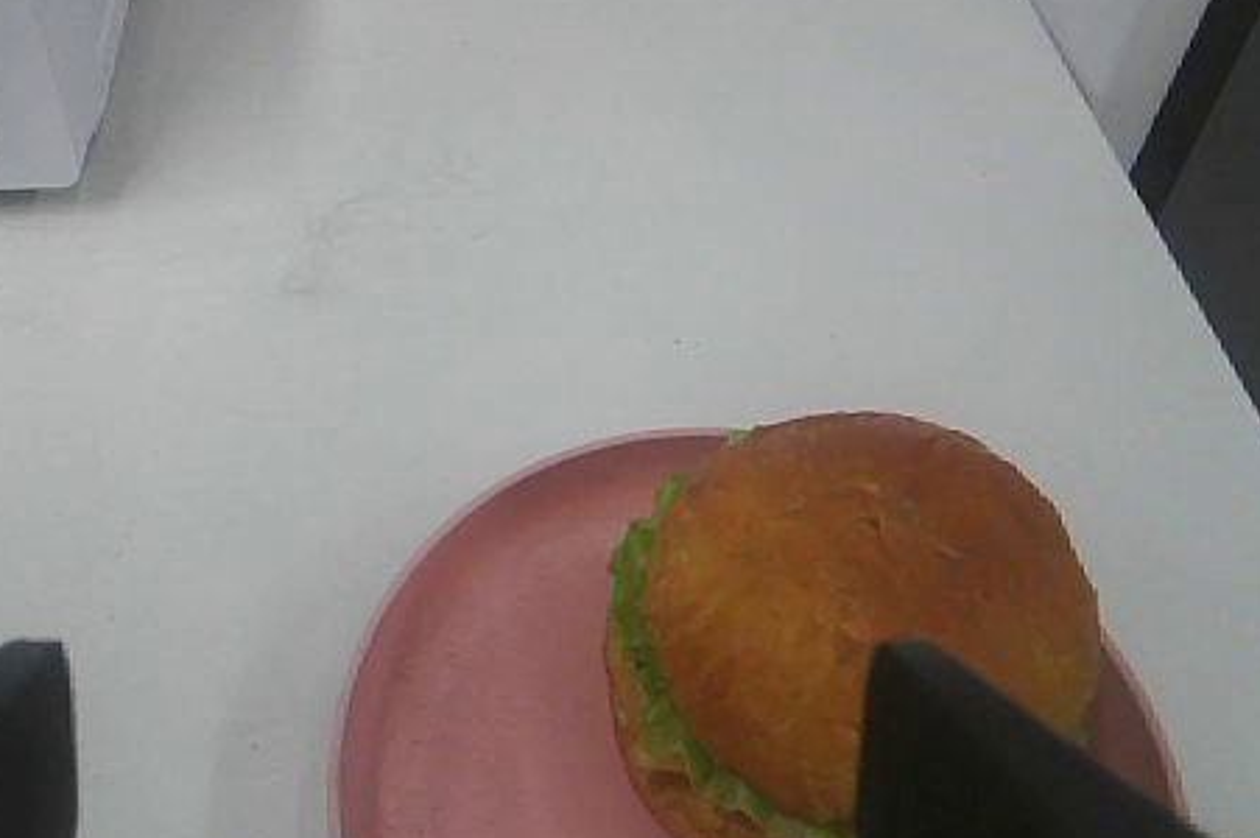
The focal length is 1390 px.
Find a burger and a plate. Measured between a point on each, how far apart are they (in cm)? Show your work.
Burger: at (850, 641), depth ≈ 29.1 cm
Plate: at (501, 789), depth ≈ 36.9 cm
Offset across the image ≈ 8.9 cm
Depth offset = 36.9 - 29.1 = 7.8 cm
Total distance = √(offset across the image² + depth offset²) = √(8.9² + 7.8²) = 11.8 cm
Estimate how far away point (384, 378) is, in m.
0.475
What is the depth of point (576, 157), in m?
0.552
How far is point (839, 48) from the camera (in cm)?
60.0
